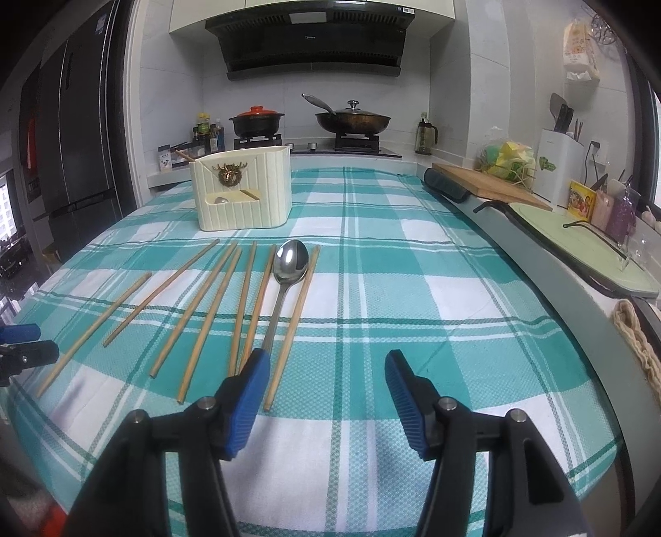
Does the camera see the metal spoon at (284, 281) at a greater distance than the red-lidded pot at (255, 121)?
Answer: nope
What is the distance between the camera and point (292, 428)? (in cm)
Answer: 14 centimetres
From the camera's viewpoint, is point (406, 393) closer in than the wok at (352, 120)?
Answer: yep
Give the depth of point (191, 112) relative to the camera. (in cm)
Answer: 93 centimetres
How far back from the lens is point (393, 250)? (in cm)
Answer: 33 centimetres
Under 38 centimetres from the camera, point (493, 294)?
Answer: yep
